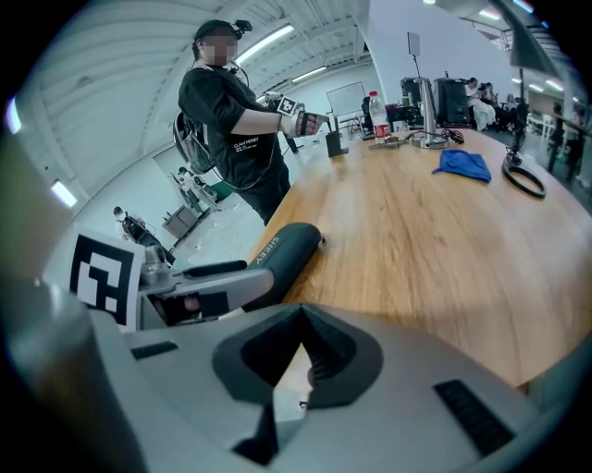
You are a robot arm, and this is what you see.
How far apart, point to point, are the case @ (282, 254) and pixel (413, 225), in m?
The case @ (282, 254) and pixel (413, 225) sit about 0.21 m from each other.

If you measured straight from pixel (213, 254) to pixel (385, 140) with a ruler, what would you get, in m?
A straight line from pixel (213, 254) to pixel (385, 140) would be 2.44 m long.

Estimate the camera's range to the case @ (282, 254). Use m.
In this image, the depth of the case @ (282, 254) is roughly 0.19 m.

Distance from camera to pixel (385, 140): does it exceed 0.21 m? Return a boolean.
True

